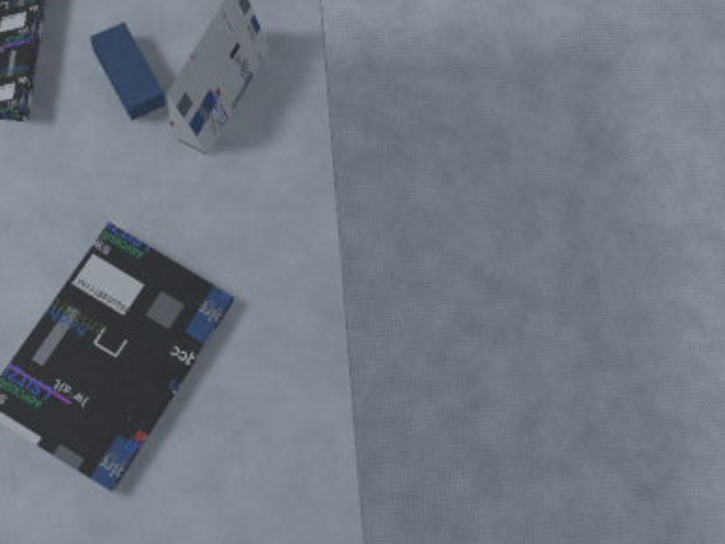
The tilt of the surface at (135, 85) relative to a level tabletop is 0 deg.
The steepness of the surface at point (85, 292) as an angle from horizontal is 0 deg.
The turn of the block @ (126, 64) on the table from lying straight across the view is 60 deg.
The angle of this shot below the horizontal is 73 deg.
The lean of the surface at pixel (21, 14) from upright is 58 deg.
